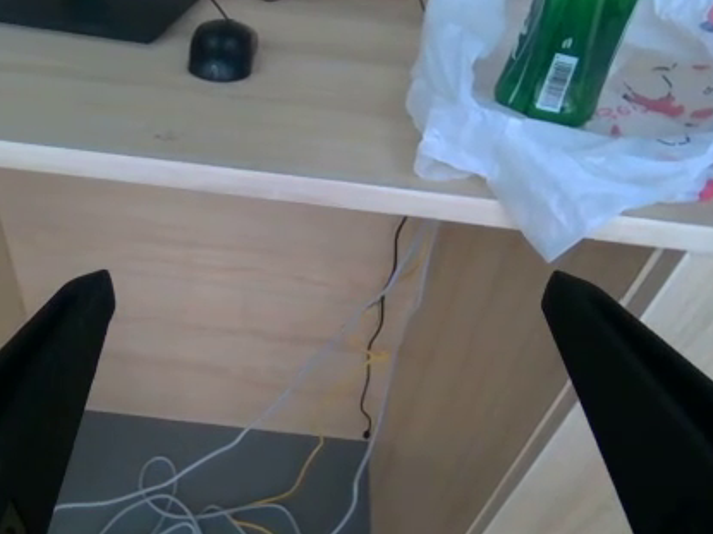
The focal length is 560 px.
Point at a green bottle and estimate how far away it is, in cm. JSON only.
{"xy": [550, 86], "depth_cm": 36.1}
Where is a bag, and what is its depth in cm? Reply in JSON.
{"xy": [676, 139], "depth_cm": 34.5}
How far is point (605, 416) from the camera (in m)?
0.11
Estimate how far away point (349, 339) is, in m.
1.02
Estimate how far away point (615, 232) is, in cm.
33.5
